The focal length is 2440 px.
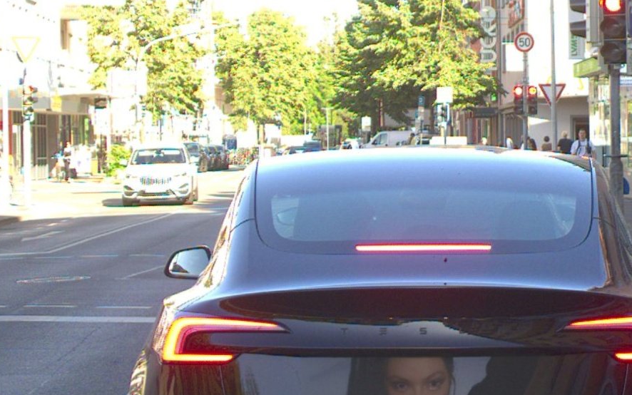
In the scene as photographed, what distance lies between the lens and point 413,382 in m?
6.93

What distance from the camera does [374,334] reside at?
696cm

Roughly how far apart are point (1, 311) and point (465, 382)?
1456 cm

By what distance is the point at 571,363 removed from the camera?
693 centimetres

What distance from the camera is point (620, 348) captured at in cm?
697

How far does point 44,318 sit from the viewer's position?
65.9ft

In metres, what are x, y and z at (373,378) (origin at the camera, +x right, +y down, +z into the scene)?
(0.16, 0.51, 6.92)

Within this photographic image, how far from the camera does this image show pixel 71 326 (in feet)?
63.7

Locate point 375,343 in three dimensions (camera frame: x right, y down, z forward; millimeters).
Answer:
(170, 415, 6982)

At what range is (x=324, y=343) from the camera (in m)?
7.02

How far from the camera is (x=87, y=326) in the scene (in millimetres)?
19327

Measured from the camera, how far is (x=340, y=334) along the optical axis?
23.0ft

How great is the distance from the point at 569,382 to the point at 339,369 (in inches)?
25.9

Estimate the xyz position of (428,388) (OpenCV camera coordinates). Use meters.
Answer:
(0.32, 0.54, 6.97)
